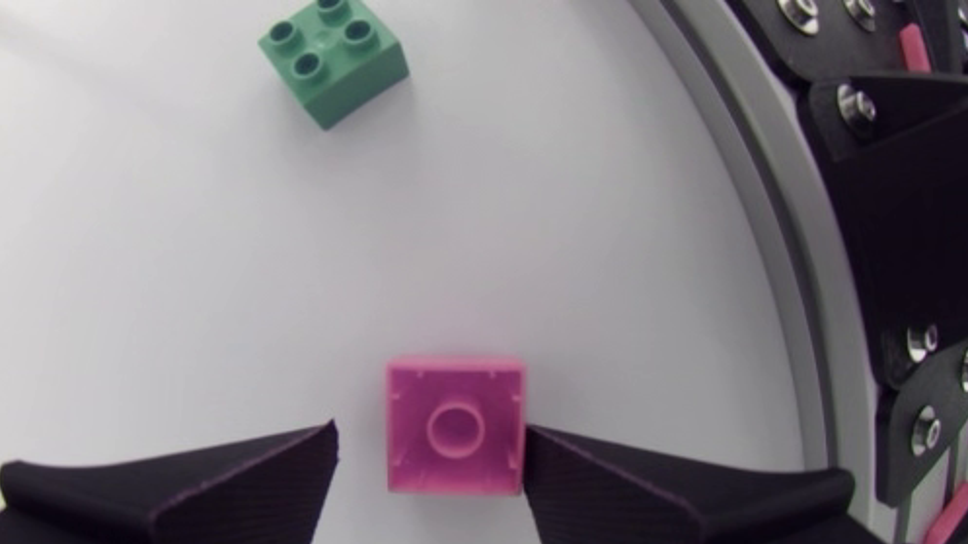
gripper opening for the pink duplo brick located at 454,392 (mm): 30
